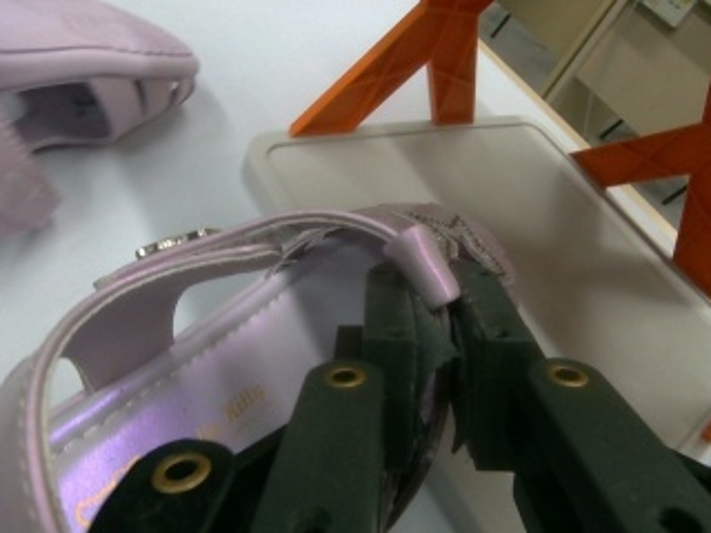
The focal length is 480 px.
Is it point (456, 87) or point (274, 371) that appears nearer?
point (274, 371)

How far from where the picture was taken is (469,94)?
31.1cm

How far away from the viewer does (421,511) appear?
170 millimetres

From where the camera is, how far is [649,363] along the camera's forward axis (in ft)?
0.826

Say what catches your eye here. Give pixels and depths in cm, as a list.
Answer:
- strap [423,252]: 9.5 cm
- sandal [9,89]: 15.7 cm

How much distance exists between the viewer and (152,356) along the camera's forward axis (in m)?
0.134

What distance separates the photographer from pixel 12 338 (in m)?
0.160

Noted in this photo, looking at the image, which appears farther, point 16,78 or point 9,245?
point 9,245

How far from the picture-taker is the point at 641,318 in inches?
10.75

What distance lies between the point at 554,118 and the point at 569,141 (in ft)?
0.100

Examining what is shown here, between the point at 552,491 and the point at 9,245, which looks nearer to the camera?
the point at 552,491

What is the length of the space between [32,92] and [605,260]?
31.7 cm

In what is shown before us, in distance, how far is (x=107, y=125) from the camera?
0.710 feet

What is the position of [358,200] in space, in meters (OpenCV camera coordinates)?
(0.002, -0.033, 0.247)

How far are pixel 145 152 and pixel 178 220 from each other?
43 mm

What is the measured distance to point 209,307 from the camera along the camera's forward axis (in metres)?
0.190

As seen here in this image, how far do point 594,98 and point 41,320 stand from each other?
1.673 metres

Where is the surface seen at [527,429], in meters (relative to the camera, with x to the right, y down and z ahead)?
(0.025, 0.024, 0.070)
